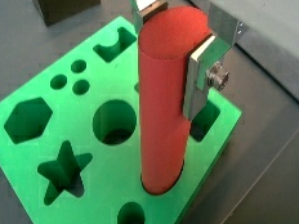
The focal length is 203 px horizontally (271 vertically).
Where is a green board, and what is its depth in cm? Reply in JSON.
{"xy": [36, 173], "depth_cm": 20.8}
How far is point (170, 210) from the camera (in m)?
0.198
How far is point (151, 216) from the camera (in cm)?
19.5
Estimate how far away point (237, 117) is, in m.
0.254
